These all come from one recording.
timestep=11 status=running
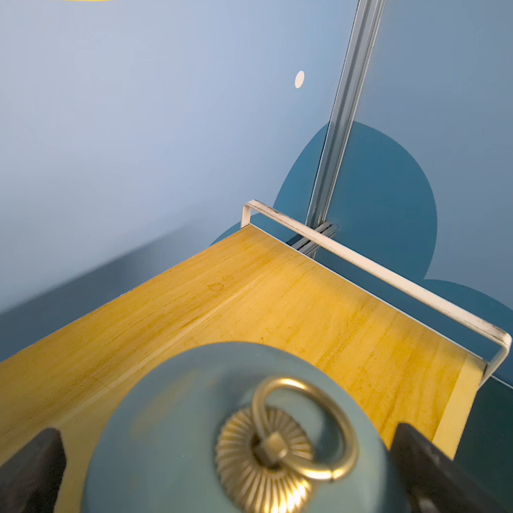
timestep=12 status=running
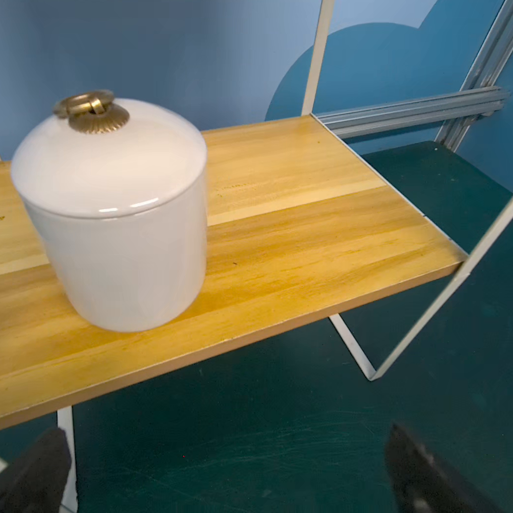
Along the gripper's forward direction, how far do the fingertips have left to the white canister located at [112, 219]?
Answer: 4.0 centimeters
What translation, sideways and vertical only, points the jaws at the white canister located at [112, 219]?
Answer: 3.8 centimeters to the left; 4.5 centimeters up
